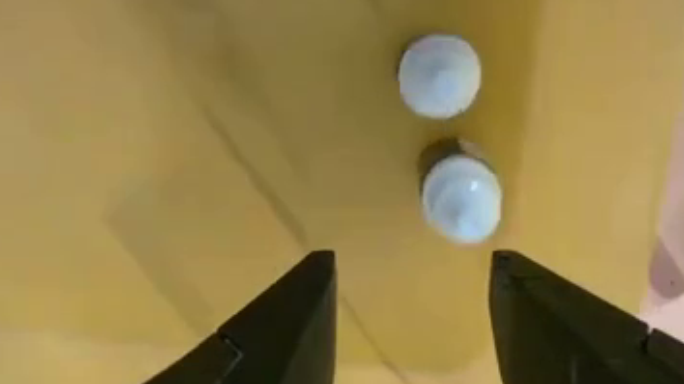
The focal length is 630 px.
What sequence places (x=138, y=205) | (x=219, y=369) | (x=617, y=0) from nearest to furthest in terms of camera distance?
(x=219, y=369) < (x=617, y=0) < (x=138, y=205)

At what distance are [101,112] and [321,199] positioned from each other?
0.216ft

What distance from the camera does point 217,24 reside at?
0.551 ft

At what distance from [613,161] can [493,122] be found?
35mm

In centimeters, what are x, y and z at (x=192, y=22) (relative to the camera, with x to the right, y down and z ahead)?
(-4.0, -4.6, 16.8)

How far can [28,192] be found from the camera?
0.606 ft

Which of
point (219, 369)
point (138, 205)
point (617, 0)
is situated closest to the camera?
point (219, 369)

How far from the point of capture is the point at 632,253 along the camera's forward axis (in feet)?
0.578

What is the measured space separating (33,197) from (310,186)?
0.081m

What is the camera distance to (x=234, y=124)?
0.175 meters

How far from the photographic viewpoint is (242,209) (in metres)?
0.181

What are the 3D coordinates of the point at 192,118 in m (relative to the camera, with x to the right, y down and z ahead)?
(-0.041, -0.020, 0.175)

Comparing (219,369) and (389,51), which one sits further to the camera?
(389,51)

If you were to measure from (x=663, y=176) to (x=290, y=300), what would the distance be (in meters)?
0.129

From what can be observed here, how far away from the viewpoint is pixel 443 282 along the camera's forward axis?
18.2 centimetres

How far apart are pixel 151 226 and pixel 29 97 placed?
49 millimetres

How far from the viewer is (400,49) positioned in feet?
0.544

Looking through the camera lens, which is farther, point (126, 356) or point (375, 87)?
point (126, 356)

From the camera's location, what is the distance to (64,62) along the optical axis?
0.174m

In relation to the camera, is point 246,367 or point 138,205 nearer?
point 246,367

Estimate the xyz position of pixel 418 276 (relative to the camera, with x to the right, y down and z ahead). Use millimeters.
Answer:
(22, 25, 183)

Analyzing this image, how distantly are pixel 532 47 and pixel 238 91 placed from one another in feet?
0.261

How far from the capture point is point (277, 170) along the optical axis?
0.581 ft
